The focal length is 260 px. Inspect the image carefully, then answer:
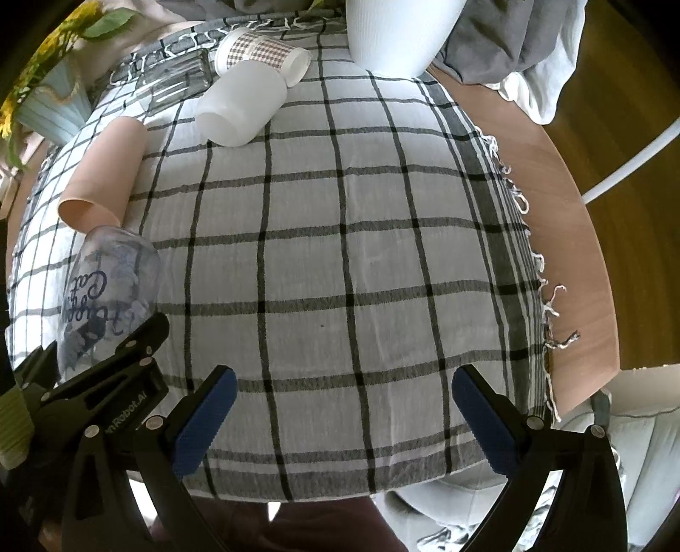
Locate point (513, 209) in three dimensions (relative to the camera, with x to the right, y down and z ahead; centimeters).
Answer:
(16.4, -8.0, 20.7)

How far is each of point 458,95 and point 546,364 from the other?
0.35 metres

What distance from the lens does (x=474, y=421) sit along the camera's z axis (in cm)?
8.1

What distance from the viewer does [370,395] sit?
6.43 inches

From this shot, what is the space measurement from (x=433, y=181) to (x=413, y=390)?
0.565 feet

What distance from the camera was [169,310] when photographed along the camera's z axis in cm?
16.4

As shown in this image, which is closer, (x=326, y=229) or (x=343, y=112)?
(x=326, y=229)

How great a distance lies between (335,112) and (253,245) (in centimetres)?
16.3

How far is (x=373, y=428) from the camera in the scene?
0.519ft

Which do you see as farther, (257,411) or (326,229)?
(326,229)

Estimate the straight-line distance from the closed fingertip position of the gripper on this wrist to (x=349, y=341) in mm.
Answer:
42

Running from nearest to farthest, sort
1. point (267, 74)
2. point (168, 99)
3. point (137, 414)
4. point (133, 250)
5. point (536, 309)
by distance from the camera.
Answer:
point (137, 414), point (133, 250), point (267, 74), point (536, 309), point (168, 99)

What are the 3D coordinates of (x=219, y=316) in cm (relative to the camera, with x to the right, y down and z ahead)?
(-8.6, 1.7, 16.7)

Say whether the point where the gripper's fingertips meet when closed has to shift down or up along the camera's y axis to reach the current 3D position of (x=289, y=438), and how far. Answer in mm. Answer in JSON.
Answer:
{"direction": "down", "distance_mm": 61}

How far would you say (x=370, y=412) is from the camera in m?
0.16

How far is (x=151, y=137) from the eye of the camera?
199mm

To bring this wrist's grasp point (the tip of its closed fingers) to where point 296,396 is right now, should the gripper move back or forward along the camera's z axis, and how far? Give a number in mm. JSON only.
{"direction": "forward", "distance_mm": 30}

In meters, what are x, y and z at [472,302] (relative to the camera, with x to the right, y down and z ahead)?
(0.099, 0.008, 0.184)

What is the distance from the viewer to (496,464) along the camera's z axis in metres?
0.06

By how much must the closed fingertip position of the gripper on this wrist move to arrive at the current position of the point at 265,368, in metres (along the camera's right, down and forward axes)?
(-0.052, 0.014, 0.033)

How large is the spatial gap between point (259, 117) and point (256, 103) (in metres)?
0.01

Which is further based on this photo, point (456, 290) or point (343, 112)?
point (343, 112)

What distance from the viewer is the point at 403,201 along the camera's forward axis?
0.20m

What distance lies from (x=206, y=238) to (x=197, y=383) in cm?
10.8

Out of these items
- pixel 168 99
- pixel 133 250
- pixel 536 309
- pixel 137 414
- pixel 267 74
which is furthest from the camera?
pixel 168 99

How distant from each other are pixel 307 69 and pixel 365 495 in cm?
41.9

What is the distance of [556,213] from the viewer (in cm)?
22.7
